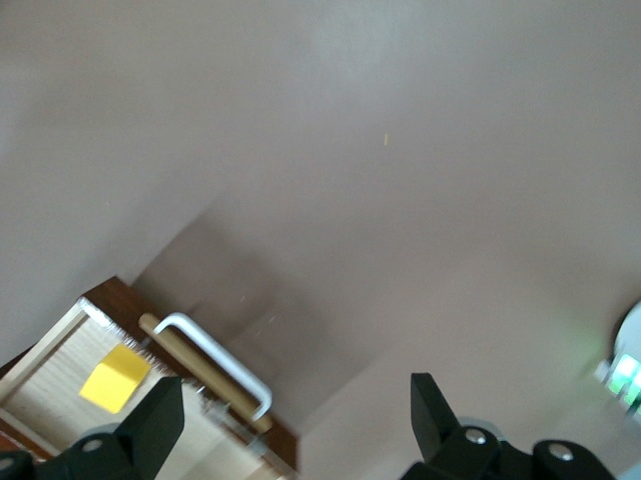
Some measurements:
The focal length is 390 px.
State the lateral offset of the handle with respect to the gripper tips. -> 10.7 centimeters to the left
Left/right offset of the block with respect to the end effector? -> 22.7 centimeters to the left
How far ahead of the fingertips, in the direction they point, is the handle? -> roughly 29.3 centimeters
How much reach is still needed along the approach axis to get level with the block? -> roughly 26.8 centimeters
